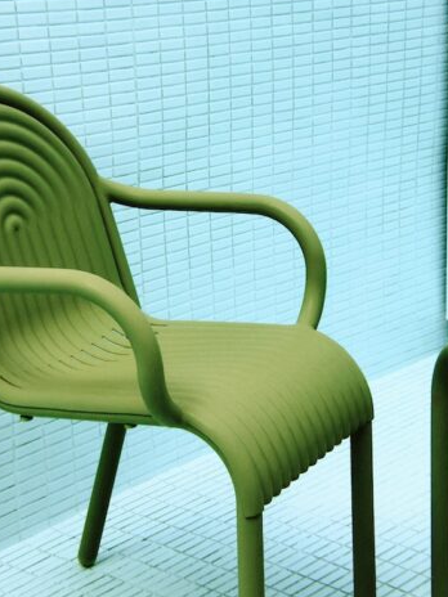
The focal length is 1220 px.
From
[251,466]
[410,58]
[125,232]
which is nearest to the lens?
[251,466]

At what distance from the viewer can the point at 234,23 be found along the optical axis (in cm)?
246

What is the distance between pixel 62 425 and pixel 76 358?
488mm

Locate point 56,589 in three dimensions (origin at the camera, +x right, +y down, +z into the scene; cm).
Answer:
(-28, 49, 212)

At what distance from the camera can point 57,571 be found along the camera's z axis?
218cm

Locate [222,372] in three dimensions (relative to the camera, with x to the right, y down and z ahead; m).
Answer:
(0.00, 0.10, 1.70)

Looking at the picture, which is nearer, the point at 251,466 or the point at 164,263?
the point at 251,466

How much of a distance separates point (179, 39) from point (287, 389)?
0.96 meters

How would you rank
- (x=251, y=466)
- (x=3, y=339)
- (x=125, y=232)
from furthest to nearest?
(x=125, y=232), (x=3, y=339), (x=251, y=466)

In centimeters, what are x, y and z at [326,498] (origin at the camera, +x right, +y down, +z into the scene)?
(20, 39, 240)

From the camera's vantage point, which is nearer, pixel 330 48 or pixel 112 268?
pixel 112 268

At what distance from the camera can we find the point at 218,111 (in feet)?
8.11

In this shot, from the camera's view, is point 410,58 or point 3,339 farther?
point 410,58

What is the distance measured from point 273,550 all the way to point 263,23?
1069 millimetres

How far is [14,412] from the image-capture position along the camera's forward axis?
1.69 metres

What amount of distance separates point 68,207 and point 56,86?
0.34 meters

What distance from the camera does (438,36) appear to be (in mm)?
2914

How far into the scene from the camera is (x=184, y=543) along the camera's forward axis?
88.8 inches

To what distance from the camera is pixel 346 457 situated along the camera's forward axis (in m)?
2.59

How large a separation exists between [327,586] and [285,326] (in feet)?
1.60

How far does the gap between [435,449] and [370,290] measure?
3.49ft

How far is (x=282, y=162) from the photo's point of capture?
2632 millimetres

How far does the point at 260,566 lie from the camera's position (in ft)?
5.11
